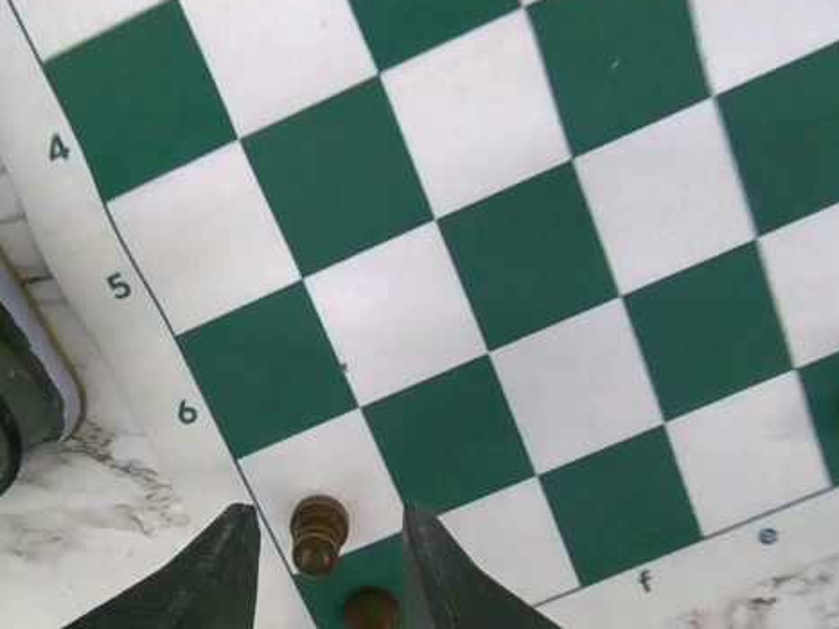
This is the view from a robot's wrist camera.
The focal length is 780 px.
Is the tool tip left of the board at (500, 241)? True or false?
true

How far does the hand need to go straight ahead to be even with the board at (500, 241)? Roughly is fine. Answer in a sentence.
In the pointing direction, the distance still to close between the jaws and the board at (500, 241) is 8 centimeters.

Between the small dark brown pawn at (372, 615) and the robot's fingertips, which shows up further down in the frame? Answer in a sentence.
In the frame, the small dark brown pawn at (372, 615) appears further down.

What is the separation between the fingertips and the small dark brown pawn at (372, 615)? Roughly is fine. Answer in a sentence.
Distance from the claw tips to the small dark brown pawn at (372, 615) is estimated at 7 centimeters.

